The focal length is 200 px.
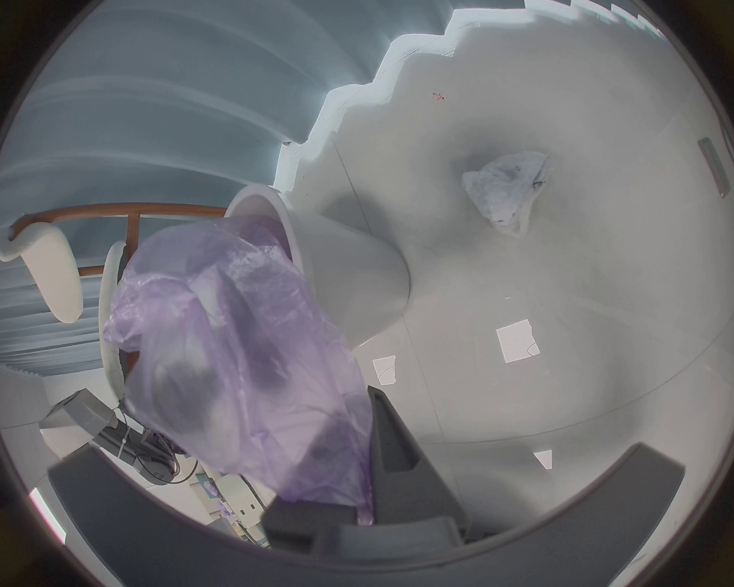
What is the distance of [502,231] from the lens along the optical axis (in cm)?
20.9

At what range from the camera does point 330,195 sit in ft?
1.391

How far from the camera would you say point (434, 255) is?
30.8cm

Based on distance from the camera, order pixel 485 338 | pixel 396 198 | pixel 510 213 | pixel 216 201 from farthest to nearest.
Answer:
pixel 216 201 → pixel 396 198 → pixel 485 338 → pixel 510 213

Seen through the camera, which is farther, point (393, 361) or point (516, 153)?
point (393, 361)

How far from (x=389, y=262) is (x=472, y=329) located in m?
0.161

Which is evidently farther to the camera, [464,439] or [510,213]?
[464,439]

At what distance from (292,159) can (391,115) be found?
0.323 metres

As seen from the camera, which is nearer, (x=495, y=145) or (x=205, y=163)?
(x=495, y=145)

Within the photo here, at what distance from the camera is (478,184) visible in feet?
0.689

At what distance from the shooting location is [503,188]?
0.622 ft

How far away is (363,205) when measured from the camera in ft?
1.241

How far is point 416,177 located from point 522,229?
0.197m

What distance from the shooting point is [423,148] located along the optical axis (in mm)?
292

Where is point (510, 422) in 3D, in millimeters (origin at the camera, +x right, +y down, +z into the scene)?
(228, 202, 233)

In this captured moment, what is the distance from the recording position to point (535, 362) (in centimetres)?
21.4

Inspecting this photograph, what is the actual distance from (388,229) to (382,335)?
7.87 inches

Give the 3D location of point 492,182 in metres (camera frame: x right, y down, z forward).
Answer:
(0.157, -0.139, 0.198)

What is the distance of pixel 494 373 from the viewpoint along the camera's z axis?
250 millimetres

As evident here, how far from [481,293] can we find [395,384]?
0.227m

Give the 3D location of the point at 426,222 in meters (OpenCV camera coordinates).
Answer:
(0.100, -0.118, 0.310)

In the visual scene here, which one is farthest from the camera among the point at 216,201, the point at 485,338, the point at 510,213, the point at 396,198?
the point at 216,201

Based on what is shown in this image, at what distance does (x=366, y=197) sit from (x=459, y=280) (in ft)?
0.791
